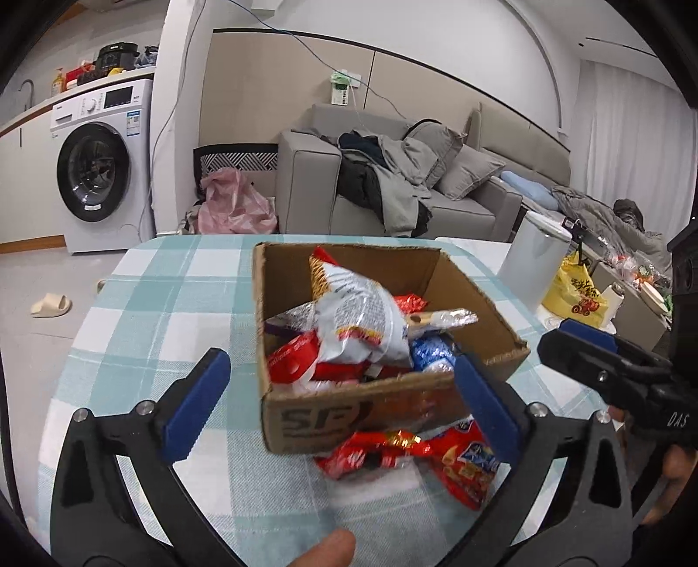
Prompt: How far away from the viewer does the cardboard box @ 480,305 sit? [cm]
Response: About 22.9 cm.

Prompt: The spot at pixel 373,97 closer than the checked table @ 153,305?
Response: Nope.

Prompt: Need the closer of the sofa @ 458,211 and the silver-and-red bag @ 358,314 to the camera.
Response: The silver-and-red bag.

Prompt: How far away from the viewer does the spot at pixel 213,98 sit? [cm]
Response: About 126.8 cm.

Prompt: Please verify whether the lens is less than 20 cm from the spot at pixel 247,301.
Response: Nope.

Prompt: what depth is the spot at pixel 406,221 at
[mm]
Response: About 1094 mm.

